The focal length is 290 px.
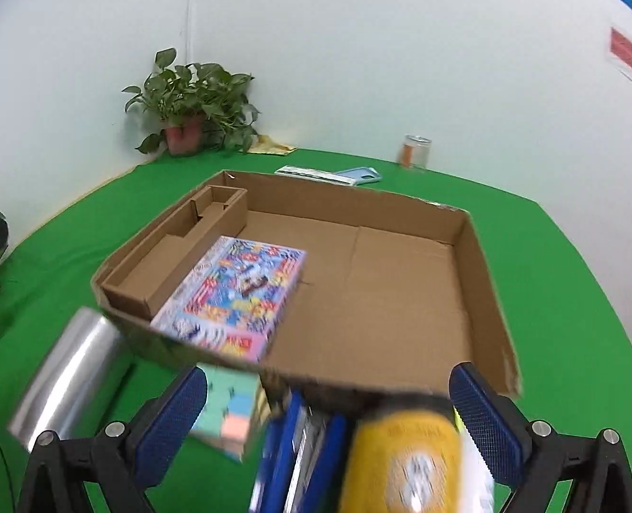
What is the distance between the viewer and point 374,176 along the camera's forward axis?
0.737m

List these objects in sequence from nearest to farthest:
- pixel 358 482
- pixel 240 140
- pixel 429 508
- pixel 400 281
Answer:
pixel 429 508 → pixel 358 482 → pixel 400 281 → pixel 240 140

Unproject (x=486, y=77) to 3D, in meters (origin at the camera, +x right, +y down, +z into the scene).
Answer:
(0.517, -0.574, 0.675)

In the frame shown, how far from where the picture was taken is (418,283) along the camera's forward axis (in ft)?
1.227

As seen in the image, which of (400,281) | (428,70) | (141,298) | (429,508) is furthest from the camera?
(428,70)

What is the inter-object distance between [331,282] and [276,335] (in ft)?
0.357

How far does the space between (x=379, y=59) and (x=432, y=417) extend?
37.04 inches

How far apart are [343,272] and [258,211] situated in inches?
8.68

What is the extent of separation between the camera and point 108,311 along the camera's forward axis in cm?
22.6

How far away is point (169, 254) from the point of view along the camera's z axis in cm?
31.8

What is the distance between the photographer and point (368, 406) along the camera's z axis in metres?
0.183

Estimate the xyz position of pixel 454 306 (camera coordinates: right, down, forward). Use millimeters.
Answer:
(175, 61, 339)

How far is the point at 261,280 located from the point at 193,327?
90 mm

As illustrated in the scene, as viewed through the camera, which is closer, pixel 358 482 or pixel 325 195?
pixel 358 482

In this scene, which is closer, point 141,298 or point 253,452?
point 253,452

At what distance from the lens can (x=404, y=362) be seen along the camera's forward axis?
0.886 feet

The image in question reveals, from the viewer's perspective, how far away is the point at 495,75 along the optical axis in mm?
659

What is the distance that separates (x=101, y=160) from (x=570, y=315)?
4.115 feet

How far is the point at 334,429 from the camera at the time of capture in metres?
0.191

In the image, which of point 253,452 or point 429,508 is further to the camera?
point 253,452

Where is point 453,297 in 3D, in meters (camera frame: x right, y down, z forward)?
(0.181, 0.052, 0.354)

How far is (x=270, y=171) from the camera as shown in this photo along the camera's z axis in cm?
74.1

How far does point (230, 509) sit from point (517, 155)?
3.636ft
